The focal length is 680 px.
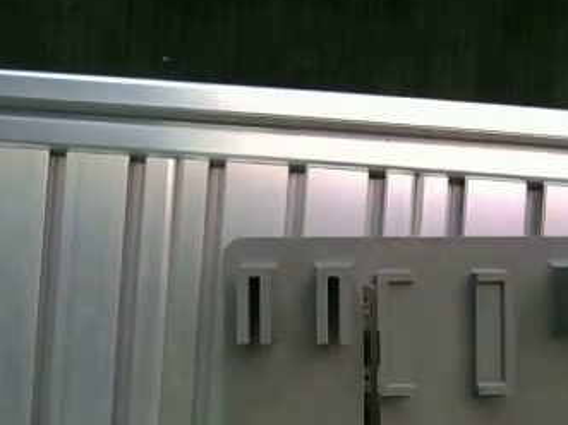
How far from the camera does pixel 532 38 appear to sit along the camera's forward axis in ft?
3.849

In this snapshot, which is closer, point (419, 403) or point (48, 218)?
point (419, 403)

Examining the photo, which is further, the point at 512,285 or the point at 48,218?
the point at 48,218

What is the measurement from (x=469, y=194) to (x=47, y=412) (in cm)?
23.5

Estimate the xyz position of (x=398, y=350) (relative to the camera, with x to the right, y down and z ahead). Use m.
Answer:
(0.054, 0.065, 0.315)

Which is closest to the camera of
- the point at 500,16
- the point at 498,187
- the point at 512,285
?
the point at 512,285

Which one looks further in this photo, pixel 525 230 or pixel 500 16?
pixel 500 16

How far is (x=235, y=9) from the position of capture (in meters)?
1.197

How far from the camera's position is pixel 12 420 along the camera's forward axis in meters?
0.334

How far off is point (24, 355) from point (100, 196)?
0.087 metres

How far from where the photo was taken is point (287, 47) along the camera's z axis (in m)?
1.184

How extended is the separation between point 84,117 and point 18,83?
0.113 feet

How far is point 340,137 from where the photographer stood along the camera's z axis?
1.123 ft

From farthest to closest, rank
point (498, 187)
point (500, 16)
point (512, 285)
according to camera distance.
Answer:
point (500, 16), point (498, 187), point (512, 285)

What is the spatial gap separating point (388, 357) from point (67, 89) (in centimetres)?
20.4

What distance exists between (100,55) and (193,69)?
160mm

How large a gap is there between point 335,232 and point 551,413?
0.455ft

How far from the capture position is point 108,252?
34.0cm

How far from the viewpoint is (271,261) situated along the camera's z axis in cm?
32.1

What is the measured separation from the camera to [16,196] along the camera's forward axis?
344 mm

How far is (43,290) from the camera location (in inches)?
13.46

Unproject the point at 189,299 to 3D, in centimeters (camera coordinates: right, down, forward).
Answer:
(-4.6, 4.3, 33.7)

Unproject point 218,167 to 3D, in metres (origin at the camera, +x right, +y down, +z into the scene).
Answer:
(-0.032, -0.022, 0.347)
